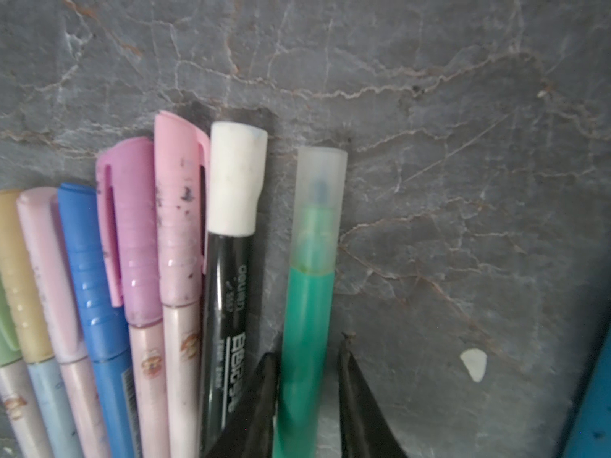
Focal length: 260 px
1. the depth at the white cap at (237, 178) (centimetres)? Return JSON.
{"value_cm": 7.7}
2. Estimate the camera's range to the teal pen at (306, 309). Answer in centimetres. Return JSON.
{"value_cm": 8.1}
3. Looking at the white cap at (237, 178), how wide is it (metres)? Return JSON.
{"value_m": 0.016}
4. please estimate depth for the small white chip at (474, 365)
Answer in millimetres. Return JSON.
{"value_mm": 93}
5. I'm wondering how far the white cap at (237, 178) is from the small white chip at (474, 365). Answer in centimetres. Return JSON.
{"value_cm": 10.2}
